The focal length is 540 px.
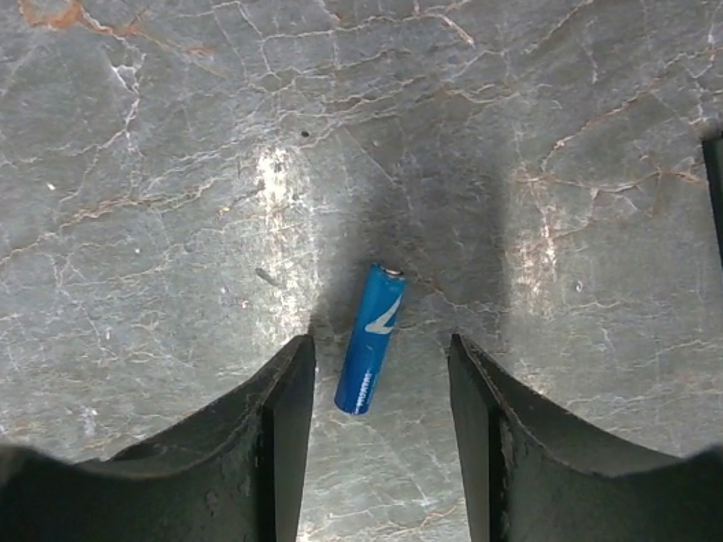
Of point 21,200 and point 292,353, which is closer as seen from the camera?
point 292,353

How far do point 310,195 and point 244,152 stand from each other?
0.021 metres

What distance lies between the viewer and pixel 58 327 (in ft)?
0.542

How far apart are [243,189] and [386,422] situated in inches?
3.11

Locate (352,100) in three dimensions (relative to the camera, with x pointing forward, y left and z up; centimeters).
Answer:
(13.8, 0.2, 4.3)

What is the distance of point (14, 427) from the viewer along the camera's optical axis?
0.176m

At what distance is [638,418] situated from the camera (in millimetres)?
149

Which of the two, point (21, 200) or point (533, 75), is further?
point (21, 200)

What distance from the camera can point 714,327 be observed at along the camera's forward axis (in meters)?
0.140

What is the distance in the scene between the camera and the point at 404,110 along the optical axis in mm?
137

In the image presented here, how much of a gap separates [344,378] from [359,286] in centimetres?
2.6

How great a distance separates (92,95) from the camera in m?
0.146

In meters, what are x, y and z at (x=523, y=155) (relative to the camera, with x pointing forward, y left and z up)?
(0.136, -0.042, 0.030)

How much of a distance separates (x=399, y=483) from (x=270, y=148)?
10.7 cm

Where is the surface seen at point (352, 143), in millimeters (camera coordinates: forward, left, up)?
(141, 2, 33)

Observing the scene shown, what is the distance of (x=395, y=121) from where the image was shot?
0.453 ft

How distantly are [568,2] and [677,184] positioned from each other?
5.3 cm

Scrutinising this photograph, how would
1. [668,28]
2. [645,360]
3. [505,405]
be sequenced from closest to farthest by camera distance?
[505,405] < [668,28] < [645,360]

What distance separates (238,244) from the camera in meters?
0.151

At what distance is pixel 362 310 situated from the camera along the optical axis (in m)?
0.144

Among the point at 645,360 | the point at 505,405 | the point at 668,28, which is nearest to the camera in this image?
the point at 505,405

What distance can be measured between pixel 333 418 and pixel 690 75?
0.434ft
